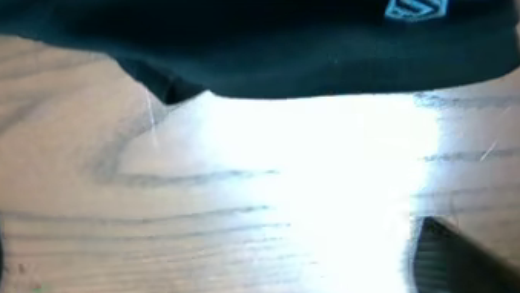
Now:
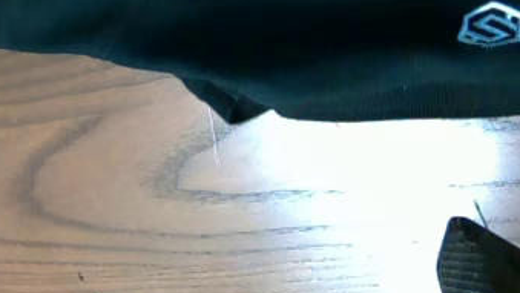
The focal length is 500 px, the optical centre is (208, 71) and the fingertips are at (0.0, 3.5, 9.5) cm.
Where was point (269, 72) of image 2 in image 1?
[202, 51]
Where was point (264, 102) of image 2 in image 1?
[199, 81]
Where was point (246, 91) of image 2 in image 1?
[181, 71]
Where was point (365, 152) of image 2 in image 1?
[303, 130]
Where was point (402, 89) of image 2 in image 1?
[334, 65]
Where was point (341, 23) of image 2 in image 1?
[274, 1]
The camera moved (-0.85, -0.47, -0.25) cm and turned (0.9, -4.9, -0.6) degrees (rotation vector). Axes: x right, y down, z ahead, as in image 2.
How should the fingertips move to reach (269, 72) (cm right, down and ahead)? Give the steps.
In image 1: (202, 51)
Lens distortion: small
Corrected for the turn = (202, 51) rotated by (-0.9, 4.9, 0.6) degrees = (245, 59)
Shift in x = 245 - 269 = -24 px
Pixels from centre = 245 - 208 = 37 px
Depth = (focal length * move right - pixels from centre * move ahead) / shift = (500 * (-0.85) - 37 * (-0.25)) / (-24) = (-425 - (-9.25)) / (-24) = -415.75 / (-24) = 17.3 cm
Right of the camera = (x - centre x) * depth / focal length = (269 - 208) * 17.3 / 500 = 2.1 cm
Down from the camera = (y - centre y) * depth / focal length = (72 - 71) * 17.3 / 500 = 0.0 cm
Offset = (right, down, depth) - fingertips = (2.1, 0.0, 17.3) - (0.0, 3.5, 9.5) = (2.1, -3.5, 7.8) cm
Between the fingers? no
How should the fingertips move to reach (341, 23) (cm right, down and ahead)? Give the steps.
In image 1: (274, 1)
Lens distortion: small
Corrected for the turn = (274, 1) rotated by (-0.9, 4.9, 0.6) degrees = (319, 9)
Shift in x = 319 - 341 = -22 px
Pixels from centre = 319 - 208 = 111 px
Depth = (focal length * move right - pixels from centre * move ahead) / shift = (500 * (-0.85) - 111 * (-0.25)) / (-22) = (-425 - (-27.75)) / (-22) = -397.25 / (-22) = 18.1 cm
Right of the camera = (x - centre x) * depth / focal length = (341 - 208) * 18.1 / 500 = 4.8 cm
Down from the camera = (y - centre y) * depth / focal length = (23 - 71) * 18.1 / 500 = -1.7 cm
Offset = (right, down, depth) - fingertips = (4.8, -1.7, 18.1) - (0.0, 3.5, 9.5) = (4.8, -5.2, 8.6) cm
Between the fingers? no
